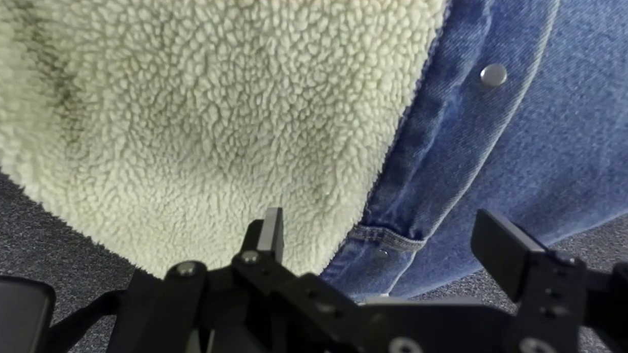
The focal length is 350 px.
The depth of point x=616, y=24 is 0.15 m.
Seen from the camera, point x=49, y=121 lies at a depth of 0.15 m.
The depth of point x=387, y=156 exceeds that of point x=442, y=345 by 0.10 m.
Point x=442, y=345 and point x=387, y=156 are 0.11 m apart.
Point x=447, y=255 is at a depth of 0.23 m.
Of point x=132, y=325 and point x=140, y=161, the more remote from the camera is point x=132, y=325.
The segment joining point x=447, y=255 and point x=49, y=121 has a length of 0.23 m.
